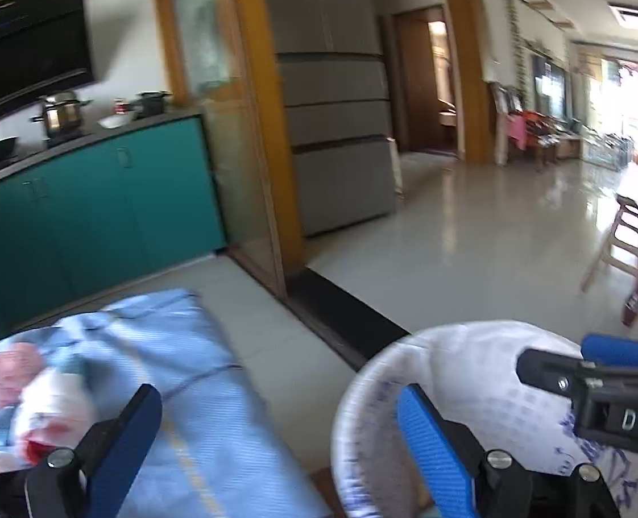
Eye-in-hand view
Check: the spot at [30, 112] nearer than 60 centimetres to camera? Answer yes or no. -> No
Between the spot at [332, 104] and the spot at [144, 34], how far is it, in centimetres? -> 126.9 centimetres
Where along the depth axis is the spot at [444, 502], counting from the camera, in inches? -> 2.8 inches
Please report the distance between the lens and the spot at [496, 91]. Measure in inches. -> 134.9 inches
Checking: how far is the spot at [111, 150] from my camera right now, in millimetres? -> 1355 millimetres
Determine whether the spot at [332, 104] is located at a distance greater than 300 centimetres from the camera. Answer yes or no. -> No
